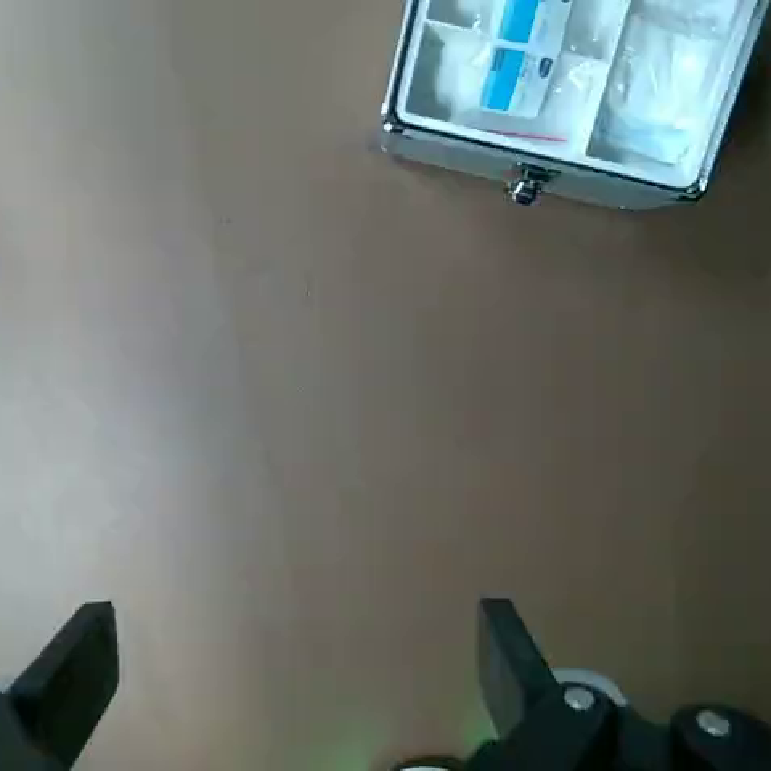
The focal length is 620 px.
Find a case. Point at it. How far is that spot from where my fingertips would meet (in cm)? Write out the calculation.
Where the fingertips would meet: at (303, 606), depth ≈ 15.6 cm
Case: at (587, 100), depth ≈ 46.3 cm
Ahead = object depth - fingertip depth = 46.3 - 15.6 = 30.7 cm
Right of the fingertips ≈ 19.6 cm
Down from the fingertips ≈ -27.1 cm
Straight-line distance = √(ahead² + right² + down²) = √(30.7² + 19.6² + (-27.1)²) = 45.4 cm
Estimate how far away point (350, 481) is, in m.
0.642
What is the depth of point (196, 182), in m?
0.589
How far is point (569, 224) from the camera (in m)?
0.577
